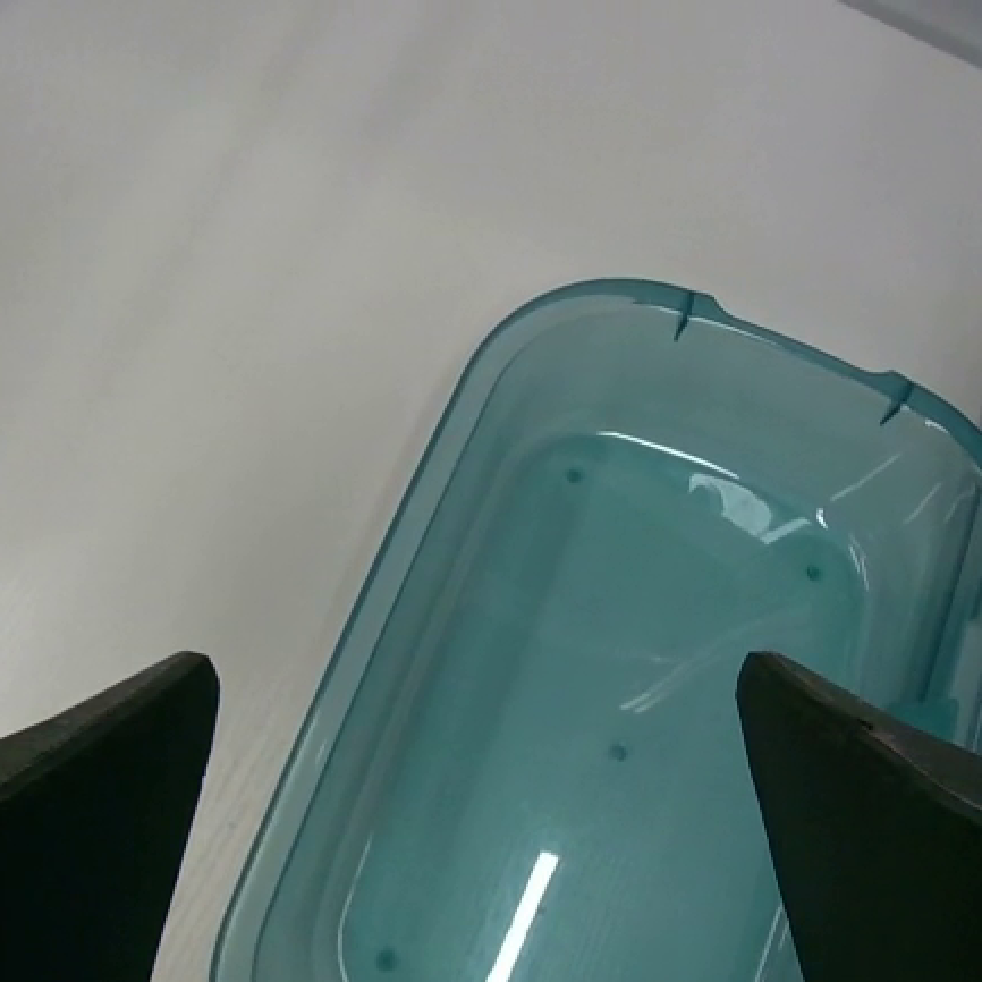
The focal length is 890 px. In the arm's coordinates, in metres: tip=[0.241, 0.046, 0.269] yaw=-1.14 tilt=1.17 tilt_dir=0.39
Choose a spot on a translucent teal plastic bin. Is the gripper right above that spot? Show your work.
Translucent teal plastic bin: at (509, 878)
Where the gripper would land: (418, 763)
Error right in the image ~ 0.041 m
Error up in the image ~ -0.050 m
Image right, in the arm's axes = (cos(yaw), sin(yaw)) = (cos(-1.14), sin(-1.14)) = (0.418, -0.909)
Image up, in the arm's axes = (-sin(yaw), cos(yaw)) = (0.909, 0.418)
Move = error right * image right + error up * image up = 0.041 * (0.418, -0.909) + (-0.050) * (0.909, 0.418) = (-0.028, -0.058) m
Target = tip + move = (0.241, 0.046) + (-0.028, -0.058) = (0.213, -0.012) m
Length of the move = sqrt((-0.028)**2 + (-0.058)**2) = 0.064 m
Lined up (within 0.02 m)? 0.064 >= 0.02, so no
